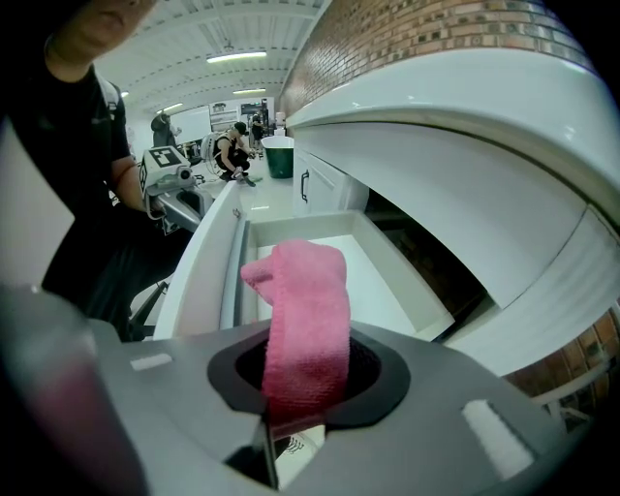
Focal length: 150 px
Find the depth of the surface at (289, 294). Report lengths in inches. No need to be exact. 3 in.
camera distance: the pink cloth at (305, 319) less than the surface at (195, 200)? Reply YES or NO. YES
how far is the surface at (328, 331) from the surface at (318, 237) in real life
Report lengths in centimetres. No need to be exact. It comes to 24 cm.
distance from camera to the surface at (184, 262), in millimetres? 86 mm.
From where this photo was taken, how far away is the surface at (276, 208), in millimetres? Roughly 1632 mm from the viewpoint.
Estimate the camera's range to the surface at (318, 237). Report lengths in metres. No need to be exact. I'd say 0.30 m.
